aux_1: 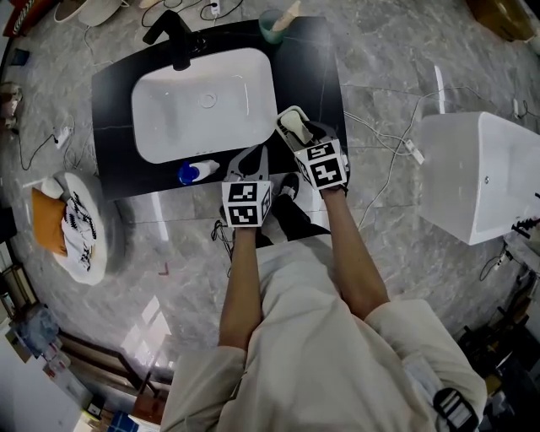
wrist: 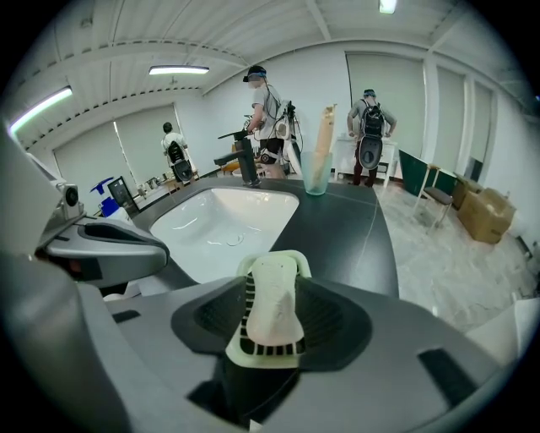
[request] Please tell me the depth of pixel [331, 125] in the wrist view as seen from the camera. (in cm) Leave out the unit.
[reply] 19.5
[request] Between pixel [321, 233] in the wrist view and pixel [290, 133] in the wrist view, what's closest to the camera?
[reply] pixel [321, 233] in the wrist view
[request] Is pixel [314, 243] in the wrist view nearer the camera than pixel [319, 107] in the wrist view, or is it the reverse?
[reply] pixel [314, 243] in the wrist view
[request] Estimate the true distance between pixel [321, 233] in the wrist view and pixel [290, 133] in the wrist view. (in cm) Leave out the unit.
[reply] 125.3
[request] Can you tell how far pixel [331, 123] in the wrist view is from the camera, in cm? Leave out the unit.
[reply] 19.2
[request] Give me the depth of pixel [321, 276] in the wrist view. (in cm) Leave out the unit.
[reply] 13.9
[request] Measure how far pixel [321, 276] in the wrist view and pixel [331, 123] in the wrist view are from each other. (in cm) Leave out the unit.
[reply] 25.2
